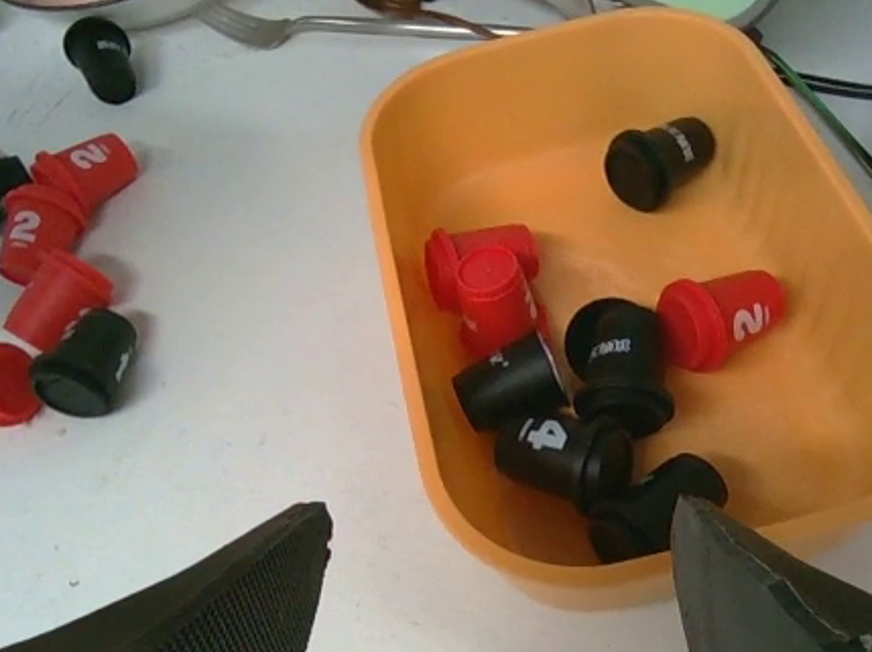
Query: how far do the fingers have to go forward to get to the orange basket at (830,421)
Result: It's 10.9 cm.
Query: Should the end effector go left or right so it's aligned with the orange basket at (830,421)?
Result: My answer: right.
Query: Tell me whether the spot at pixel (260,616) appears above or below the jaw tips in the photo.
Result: The spot at pixel (260,616) appears below the jaw tips in the photo.
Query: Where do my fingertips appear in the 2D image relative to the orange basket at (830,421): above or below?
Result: In the 2D image, the fingertips are below the orange basket at (830,421).
